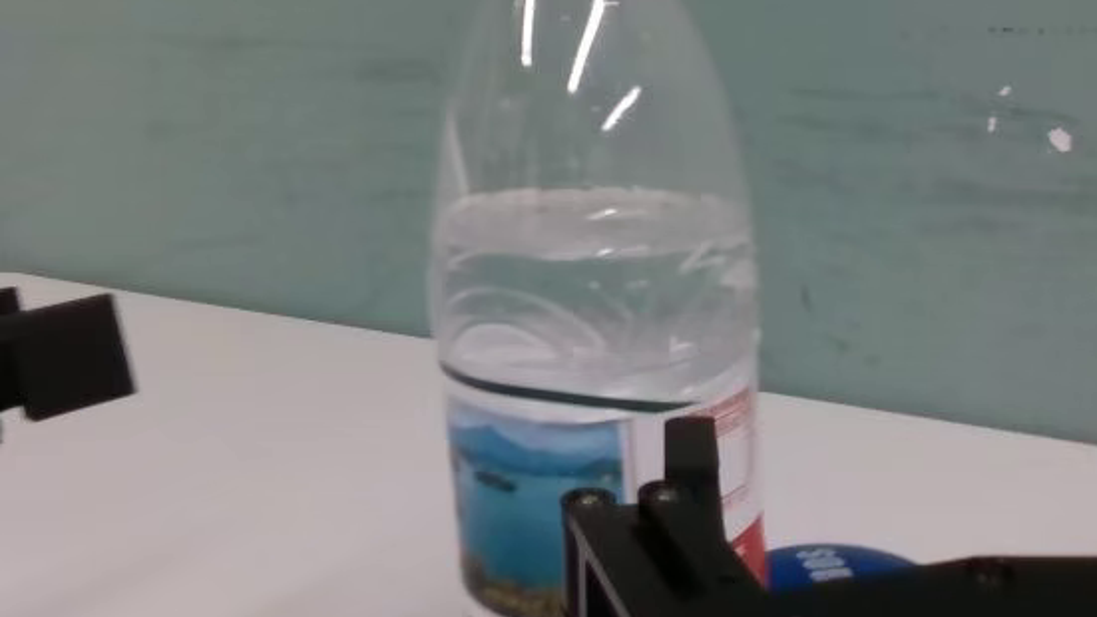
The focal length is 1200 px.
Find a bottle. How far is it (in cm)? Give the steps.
Position in the image: (594, 269)
Edges: (431, 266), (753, 251)
Size in the image = sqrt((753 - 431)^2 + (266 - 251)^2) = 322 px
Real size ≈ 6.0 cm
Depth = focal length * real size / size in the image = 1200 * 6.0 / 322 = 22.4 cm
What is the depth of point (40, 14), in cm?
74.8
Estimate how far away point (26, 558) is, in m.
0.429
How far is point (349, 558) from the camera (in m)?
0.419
